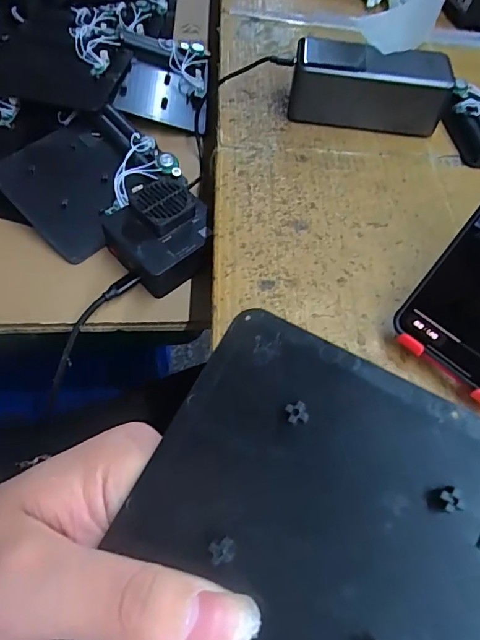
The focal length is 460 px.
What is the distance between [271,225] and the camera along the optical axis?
34.0 centimetres

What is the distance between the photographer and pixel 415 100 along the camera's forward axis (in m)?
0.382

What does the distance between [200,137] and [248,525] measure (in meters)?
0.424

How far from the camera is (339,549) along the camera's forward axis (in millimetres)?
117

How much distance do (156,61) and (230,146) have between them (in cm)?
19.3

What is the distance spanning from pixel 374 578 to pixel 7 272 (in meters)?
0.359

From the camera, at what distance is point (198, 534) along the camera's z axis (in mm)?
126

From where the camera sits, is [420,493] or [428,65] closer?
[420,493]

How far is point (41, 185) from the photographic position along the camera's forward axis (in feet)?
1.271

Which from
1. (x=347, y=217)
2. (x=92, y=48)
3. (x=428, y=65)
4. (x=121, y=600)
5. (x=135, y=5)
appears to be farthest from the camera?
(x=135, y=5)

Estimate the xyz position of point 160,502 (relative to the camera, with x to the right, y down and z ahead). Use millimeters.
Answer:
(-23, 52, 131)

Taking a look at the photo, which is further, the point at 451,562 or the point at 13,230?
the point at 13,230

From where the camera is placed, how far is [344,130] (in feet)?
1.319

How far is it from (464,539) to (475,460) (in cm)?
1.9

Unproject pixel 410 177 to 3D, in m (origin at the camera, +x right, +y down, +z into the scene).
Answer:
(0.140, -0.116, 0.377)

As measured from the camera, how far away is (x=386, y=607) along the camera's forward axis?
0.365 ft

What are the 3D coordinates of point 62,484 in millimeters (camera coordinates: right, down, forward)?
(-50, 47, 131)

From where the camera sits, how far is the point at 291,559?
0.119 m

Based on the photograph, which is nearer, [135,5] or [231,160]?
[231,160]

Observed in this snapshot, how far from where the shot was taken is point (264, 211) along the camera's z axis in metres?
0.347

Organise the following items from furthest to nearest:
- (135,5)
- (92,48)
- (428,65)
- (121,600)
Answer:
(135,5) → (92,48) → (428,65) → (121,600)

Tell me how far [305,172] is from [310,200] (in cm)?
3.2

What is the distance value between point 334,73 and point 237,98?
0.095 m
